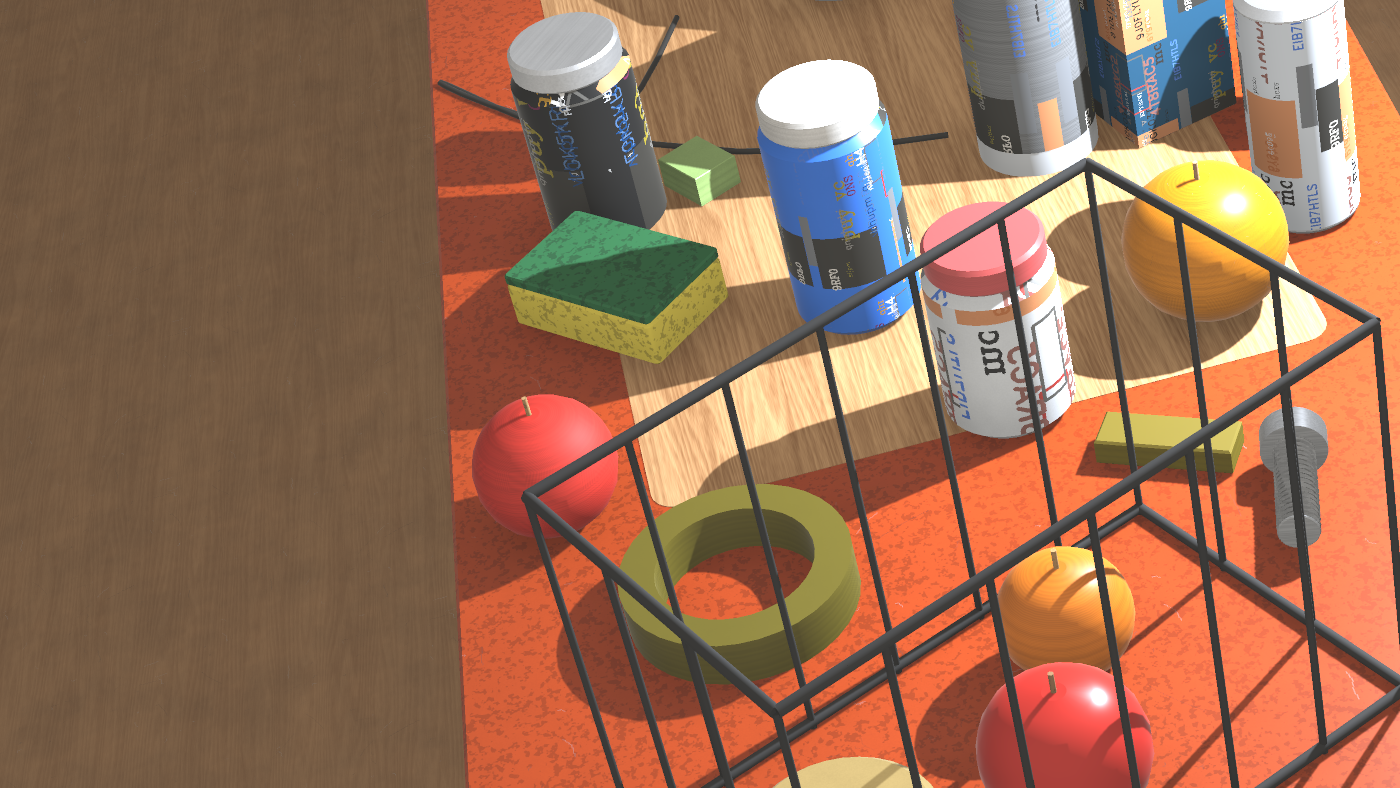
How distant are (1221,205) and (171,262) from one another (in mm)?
2023

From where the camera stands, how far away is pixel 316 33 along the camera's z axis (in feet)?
11.803

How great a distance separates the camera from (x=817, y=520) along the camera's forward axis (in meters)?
1.371

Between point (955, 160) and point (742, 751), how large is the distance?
450 millimetres

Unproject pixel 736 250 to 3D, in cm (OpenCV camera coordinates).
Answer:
(2.0, -7.8, 159.8)

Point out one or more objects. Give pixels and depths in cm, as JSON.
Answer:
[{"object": "jar", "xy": [585, 121], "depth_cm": 156.6}]

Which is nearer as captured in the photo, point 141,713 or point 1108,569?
point 1108,569

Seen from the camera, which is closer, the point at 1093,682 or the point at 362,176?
the point at 1093,682

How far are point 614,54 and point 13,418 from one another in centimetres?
167.5

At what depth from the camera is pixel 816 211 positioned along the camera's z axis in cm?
146.3

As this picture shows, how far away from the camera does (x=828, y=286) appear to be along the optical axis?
1492 millimetres

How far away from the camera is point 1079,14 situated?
156.1 centimetres

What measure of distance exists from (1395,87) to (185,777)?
1.412 m

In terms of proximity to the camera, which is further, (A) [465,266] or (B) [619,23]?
(B) [619,23]

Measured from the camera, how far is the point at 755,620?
4.348 ft

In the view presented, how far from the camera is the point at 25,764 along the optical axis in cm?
265.0

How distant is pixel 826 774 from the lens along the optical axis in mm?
1225

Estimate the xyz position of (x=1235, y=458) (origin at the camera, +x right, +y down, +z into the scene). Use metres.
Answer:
(0.250, 0.030, 1.373)
